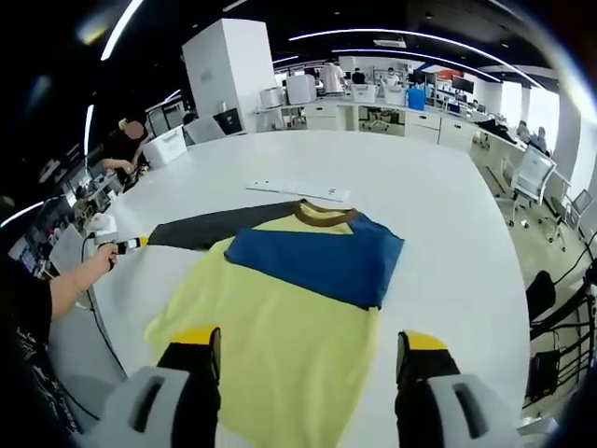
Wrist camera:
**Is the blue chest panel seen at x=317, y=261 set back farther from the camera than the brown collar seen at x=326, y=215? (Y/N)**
N

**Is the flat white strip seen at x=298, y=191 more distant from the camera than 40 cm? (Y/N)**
Y

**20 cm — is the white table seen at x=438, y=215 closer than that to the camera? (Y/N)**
N

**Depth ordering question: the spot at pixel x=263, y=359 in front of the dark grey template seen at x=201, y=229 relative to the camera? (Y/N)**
Y

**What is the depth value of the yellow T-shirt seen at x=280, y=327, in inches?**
10.0

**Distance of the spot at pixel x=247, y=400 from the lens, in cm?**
17.9

